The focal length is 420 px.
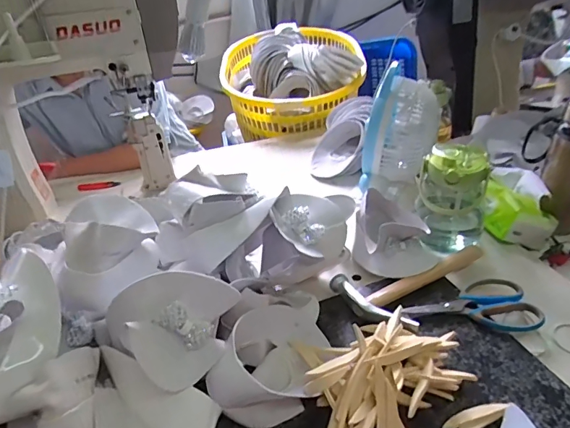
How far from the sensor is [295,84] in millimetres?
1269

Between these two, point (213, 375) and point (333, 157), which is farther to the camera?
point (333, 157)

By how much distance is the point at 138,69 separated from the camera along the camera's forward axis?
2.660ft

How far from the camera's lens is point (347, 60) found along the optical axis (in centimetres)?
124.3

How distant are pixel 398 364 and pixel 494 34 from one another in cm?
91.3

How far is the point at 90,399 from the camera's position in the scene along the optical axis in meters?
0.392

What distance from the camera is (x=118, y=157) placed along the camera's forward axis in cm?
114.2

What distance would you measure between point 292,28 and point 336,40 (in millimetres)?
175

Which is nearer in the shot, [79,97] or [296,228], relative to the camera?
[296,228]

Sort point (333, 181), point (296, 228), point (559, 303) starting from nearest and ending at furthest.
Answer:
point (296, 228) → point (559, 303) → point (333, 181)

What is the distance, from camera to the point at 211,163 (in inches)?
45.70

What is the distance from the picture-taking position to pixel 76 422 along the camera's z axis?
0.380m

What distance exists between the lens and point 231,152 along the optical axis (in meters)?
1.208

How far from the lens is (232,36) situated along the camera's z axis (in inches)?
83.16

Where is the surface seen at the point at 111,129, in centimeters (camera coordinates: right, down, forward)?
(-47.2, -23.2, 115.3)

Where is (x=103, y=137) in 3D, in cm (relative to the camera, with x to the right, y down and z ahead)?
(-49.7, -21.1, 115.6)

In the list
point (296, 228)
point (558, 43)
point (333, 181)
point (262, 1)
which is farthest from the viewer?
point (262, 1)

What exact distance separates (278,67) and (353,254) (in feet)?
2.736

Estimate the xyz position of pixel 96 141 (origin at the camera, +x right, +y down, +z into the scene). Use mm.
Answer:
(-516, -199, 1158)

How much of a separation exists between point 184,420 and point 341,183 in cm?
66.0

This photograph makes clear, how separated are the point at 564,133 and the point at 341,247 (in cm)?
46.0

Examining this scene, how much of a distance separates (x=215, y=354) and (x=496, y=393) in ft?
1.038

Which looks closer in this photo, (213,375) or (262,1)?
(213,375)
